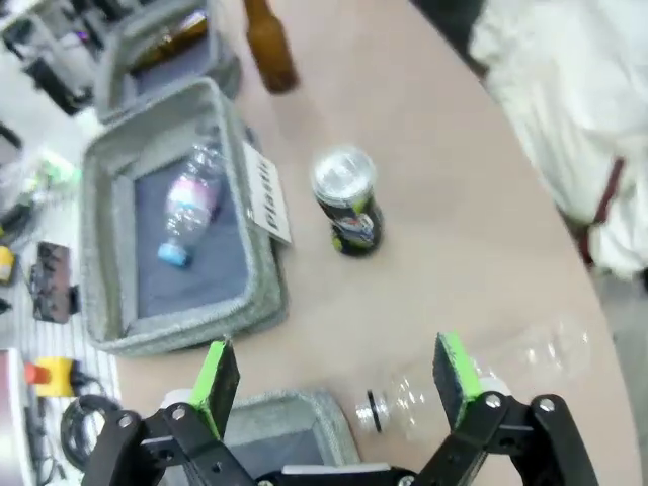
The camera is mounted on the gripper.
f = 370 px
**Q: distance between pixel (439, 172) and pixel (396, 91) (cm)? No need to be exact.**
15cm.

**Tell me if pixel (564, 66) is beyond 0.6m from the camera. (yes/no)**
No.

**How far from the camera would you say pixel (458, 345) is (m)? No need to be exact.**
0.12m.

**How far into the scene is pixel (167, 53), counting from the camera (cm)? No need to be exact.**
57cm.

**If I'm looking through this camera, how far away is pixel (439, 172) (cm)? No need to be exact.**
44cm.

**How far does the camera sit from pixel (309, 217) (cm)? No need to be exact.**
44cm.

